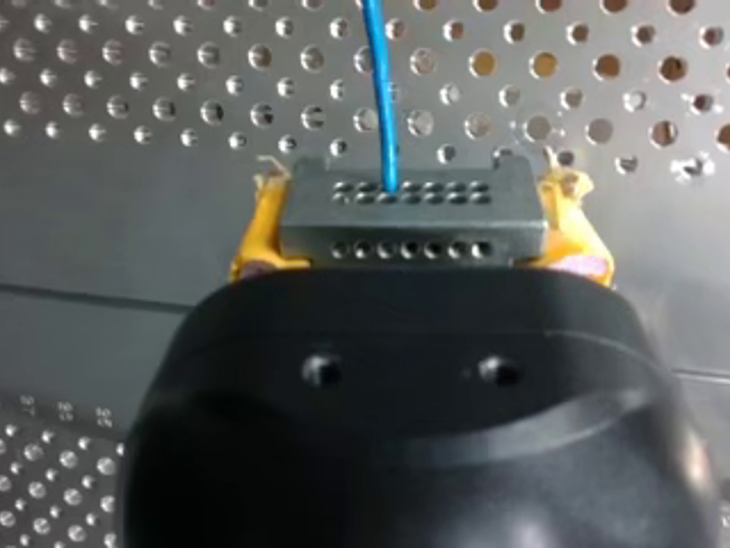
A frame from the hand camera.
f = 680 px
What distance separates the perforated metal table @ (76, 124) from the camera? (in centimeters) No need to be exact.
28 centimeters.
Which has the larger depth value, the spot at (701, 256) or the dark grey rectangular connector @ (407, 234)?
The spot at (701, 256).
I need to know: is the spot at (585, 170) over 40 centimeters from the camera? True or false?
False.
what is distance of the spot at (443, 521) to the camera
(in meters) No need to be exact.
0.06 meters.
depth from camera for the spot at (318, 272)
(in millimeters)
92 millimeters.
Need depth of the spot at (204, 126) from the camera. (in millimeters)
263 millimeters.
